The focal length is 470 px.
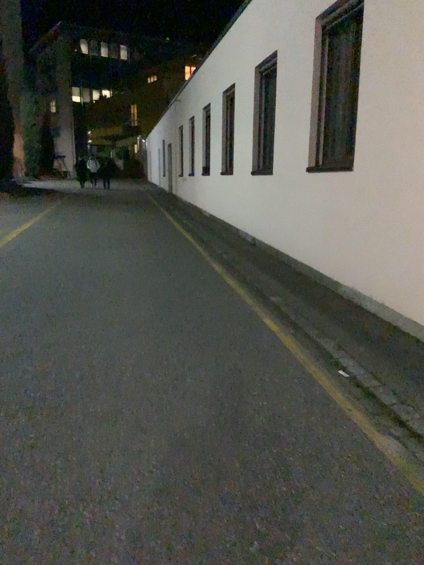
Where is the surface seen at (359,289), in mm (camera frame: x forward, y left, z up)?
(4648, -1467, -127)

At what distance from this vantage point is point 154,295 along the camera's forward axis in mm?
4996

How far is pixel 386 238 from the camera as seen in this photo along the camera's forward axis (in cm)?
413

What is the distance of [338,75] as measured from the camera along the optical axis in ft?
16.3

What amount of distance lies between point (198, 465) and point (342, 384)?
52.5 inches

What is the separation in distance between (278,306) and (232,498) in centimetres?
286

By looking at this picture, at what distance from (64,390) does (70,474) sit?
2.73ft

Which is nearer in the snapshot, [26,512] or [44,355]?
[26,512]

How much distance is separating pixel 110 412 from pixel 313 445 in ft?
3.71

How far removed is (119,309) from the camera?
4.53 meters

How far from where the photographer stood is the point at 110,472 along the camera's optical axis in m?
2.17

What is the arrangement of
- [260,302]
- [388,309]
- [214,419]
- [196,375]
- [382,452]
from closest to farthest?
[382,452]
[214,419]
[196,375]
[388,309]
[260,302]

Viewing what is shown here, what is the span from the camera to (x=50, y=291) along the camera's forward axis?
499 cm

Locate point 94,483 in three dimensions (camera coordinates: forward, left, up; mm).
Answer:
(2088, 514, -917)

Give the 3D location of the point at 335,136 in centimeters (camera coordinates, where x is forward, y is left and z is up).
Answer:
(499, -132, 148)

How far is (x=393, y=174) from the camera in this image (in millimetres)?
3998

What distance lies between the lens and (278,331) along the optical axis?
162 inches

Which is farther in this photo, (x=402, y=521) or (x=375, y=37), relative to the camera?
(x=375, y=37)

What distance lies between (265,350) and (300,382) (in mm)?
555

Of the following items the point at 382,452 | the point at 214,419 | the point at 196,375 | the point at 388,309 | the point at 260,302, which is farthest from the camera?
the point at 260,302

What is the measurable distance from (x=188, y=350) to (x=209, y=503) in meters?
1.68

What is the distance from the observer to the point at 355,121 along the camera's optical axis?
457cm
